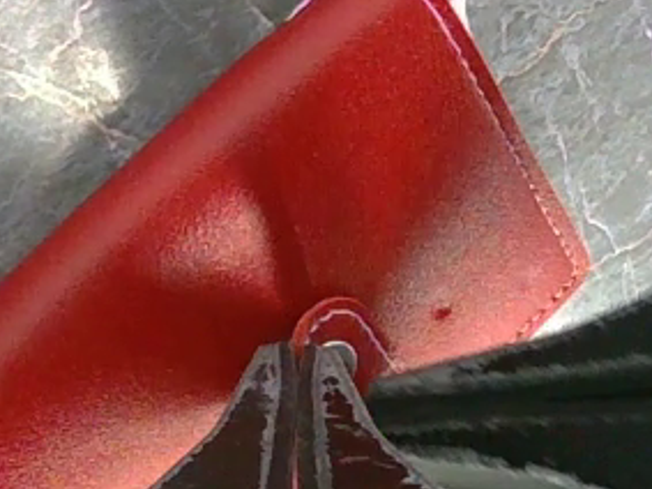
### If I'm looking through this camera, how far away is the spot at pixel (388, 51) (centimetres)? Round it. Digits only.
15

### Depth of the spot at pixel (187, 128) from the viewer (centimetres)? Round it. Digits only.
14

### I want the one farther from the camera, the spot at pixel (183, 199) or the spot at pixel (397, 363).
spot at pixel (397, 363)

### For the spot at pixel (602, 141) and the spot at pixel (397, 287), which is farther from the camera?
spot at pixel (602, 141)

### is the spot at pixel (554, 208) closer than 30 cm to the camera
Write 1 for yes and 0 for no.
1

